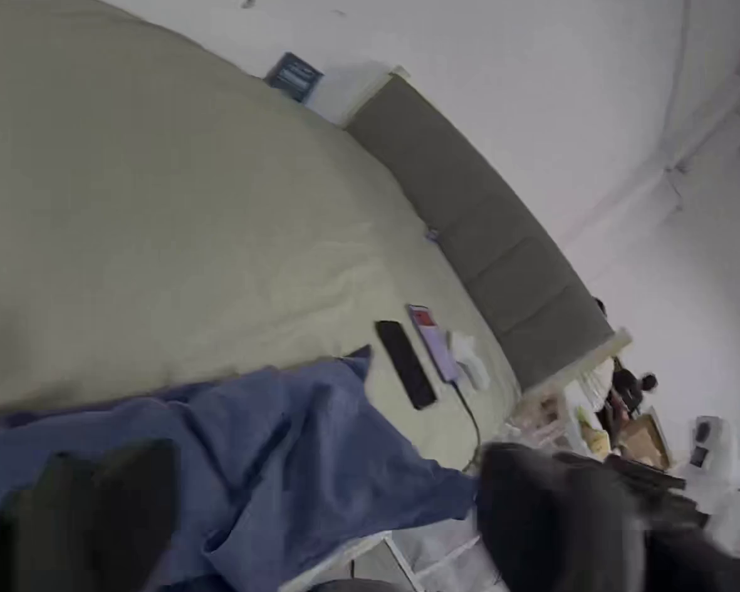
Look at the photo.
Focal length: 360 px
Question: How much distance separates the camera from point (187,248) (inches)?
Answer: 13.0 in, roughly.

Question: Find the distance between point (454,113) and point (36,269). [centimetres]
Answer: I'd say 179.6 cm.

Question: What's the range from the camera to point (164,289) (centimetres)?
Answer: It's roughly 28.1 cm from the lens.

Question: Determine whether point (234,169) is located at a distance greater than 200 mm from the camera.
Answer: yes

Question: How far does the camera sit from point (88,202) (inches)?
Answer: The depth is 9.9 in.

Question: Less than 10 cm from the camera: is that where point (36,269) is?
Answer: no

